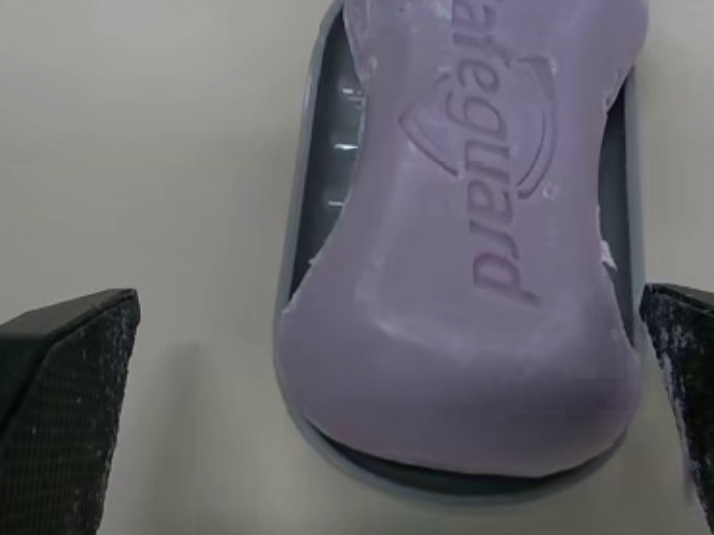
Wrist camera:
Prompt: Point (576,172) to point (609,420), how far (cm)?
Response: 3.4 cm

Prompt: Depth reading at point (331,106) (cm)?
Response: 13.2 cm

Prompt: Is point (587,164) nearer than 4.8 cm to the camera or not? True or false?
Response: false

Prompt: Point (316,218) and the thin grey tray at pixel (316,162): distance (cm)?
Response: 1.1 cm

